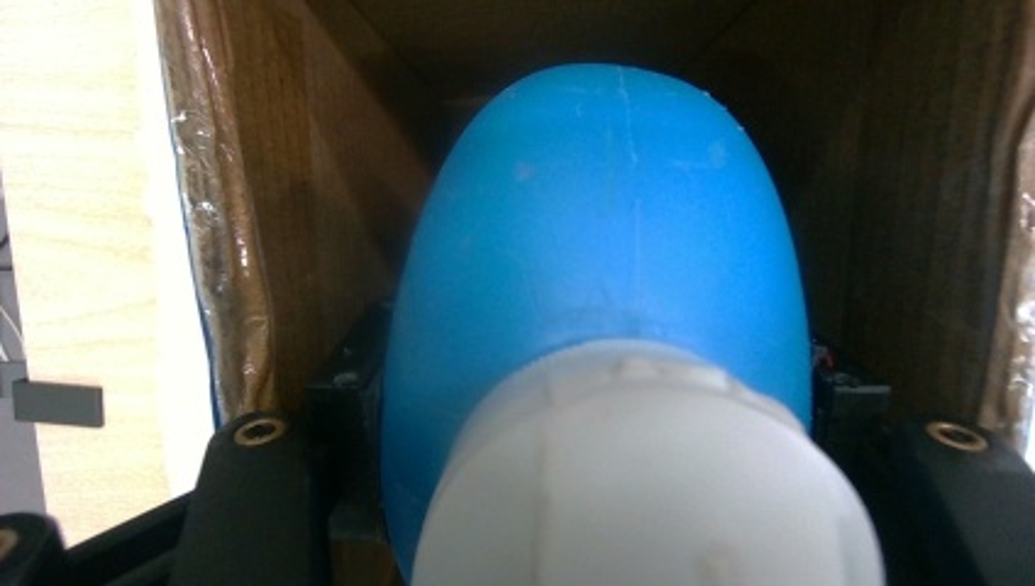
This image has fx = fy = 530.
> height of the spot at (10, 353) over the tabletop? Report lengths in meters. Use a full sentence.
Measured up from the tabletop, the spot at (10, 353) is at 0.000 m.
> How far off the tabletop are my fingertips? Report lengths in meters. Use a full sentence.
The fingertips are 0.121 m off the tabletop.
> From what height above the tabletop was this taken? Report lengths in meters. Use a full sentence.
The lens's height over the tabletop is 0.233 m.
